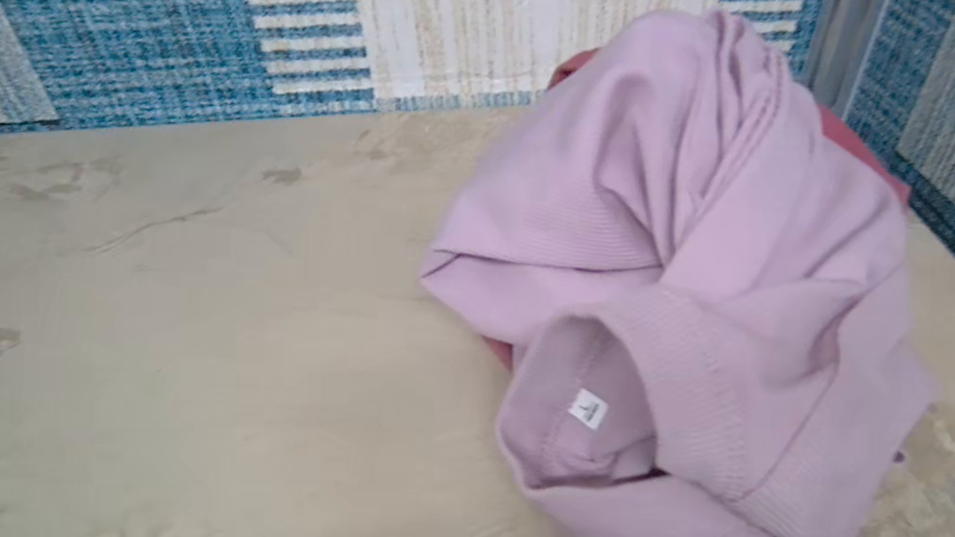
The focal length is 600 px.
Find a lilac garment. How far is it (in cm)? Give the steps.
Position in the image: (667, 241)
Endpoints: (501, 444), (895, 198)
Size in pixels = √((895 - 501)² + (444 - 198)²) = 464 px
Physical size ≈ 17.3 cm
Distance = focal length × physical size / size in pixels = 600 × 17.3 / 464 = 22.4 cm
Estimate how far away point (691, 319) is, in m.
0.160
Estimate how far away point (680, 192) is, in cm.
20.0
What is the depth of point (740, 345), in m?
0.162
